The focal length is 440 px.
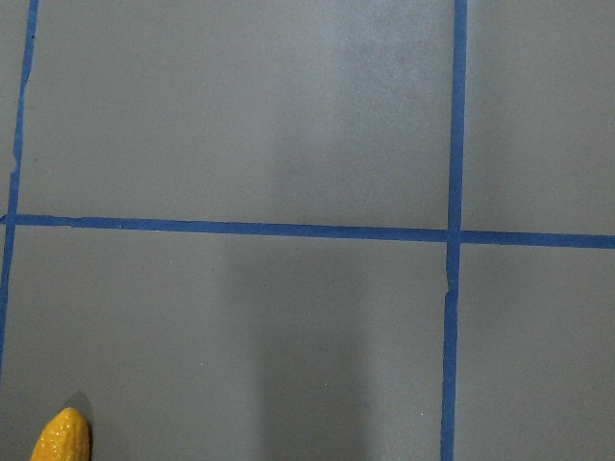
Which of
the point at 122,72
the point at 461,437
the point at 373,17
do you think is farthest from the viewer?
the point at 122,72

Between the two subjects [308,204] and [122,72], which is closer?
[308,204]

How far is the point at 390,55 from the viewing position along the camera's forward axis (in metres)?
0.371

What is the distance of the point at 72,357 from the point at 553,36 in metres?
0.491

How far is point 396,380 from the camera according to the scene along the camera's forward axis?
0.355 meters

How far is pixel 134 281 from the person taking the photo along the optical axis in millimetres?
395

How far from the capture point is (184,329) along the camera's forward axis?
0.385 meters

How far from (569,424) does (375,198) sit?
0.741ft

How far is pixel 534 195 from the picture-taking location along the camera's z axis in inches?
13.65

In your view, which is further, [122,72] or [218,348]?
[122,72]

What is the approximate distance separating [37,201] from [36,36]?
6.32 inches

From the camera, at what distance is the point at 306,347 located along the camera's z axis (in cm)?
36.8

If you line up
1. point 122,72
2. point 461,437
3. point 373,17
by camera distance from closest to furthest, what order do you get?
point 461,437, point 373,17, point 122,72

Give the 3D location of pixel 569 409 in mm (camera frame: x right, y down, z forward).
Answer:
(197, 136, 334)

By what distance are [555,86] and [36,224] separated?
0.467 metres

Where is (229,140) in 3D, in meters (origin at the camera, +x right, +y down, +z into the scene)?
(-0.070, -0.077, 0.389)

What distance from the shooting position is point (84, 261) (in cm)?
40.4

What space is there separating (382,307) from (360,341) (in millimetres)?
33

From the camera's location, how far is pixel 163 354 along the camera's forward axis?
1.268 ft

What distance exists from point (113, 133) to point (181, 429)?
27.1 cm

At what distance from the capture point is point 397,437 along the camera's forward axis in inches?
13.85

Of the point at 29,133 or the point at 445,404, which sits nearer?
the point at 445,404

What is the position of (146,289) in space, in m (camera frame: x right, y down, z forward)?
(-0.143, 0.054, 0.393)
